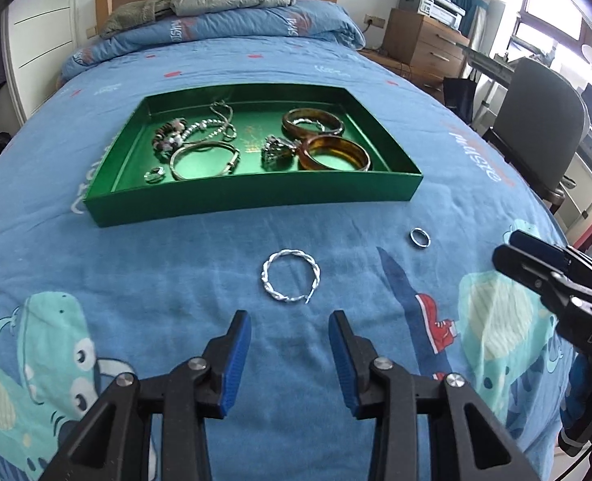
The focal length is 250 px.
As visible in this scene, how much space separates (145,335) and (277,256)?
10.7cm

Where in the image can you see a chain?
(196,129)

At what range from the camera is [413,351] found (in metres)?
0.15

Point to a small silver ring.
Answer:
(421, 237)

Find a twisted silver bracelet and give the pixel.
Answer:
(291,276)

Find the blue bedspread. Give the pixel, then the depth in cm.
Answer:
(131, 269), 15.5 cm

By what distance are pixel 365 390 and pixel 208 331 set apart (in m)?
0.11

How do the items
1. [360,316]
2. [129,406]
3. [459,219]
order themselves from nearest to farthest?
1. [129,406]
2. [360,316]
3. [459,219]

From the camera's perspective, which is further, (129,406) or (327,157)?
(327,157)

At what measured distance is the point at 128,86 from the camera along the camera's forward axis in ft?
1.27

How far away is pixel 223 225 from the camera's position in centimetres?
18.5

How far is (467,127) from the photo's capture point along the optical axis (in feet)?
1.57

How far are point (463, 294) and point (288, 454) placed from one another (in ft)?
0.60

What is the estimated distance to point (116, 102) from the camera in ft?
1.09

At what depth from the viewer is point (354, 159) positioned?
25.4cm

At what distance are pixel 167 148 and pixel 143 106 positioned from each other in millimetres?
124

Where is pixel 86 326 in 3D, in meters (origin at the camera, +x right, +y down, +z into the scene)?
(-0.151, 0.060, 0.124)

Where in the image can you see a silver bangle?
(204, 162)

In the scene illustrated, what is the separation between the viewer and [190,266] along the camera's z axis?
16.4 cm

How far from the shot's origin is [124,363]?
11.9 cm

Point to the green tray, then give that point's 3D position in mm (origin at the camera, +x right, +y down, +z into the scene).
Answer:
(252, 197), at (-33, -33, 189)

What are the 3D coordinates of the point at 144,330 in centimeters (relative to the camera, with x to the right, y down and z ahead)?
(-9.9, 5.8, 13.4)
